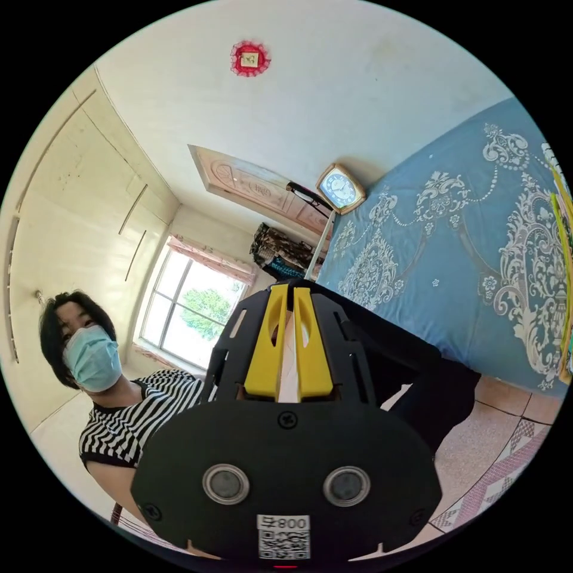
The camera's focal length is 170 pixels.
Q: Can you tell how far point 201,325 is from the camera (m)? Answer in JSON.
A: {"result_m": 4.29}
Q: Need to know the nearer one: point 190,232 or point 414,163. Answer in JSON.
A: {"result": "point 414,163"}
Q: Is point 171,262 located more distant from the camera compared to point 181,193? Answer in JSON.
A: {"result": true}
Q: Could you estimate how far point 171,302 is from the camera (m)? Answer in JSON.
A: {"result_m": 4.13}
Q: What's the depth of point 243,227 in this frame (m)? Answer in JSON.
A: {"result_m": 3.93}
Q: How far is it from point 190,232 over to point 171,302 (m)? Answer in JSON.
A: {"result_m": 2.06}
